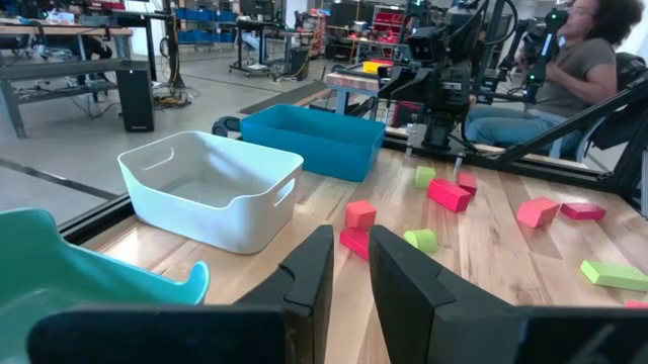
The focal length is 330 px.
Q: Teleop check: in the wrist view, should I jog up or down to line up with the yellow-green block at pixel (609, 274), and how far?
A: down: 174 millimetres
Q: How far am I from the white bin at pixel (213, 183), measured at the fingertips?
A: 429 millimetres
Q: left or right of the gripper, the yellow-green block at pixel (609, 274)?
A: right
Q: What forward distance along the approach axis separates the fingertips from the yellow-green block at pixel (609, 274)?
A: 227 millimetres
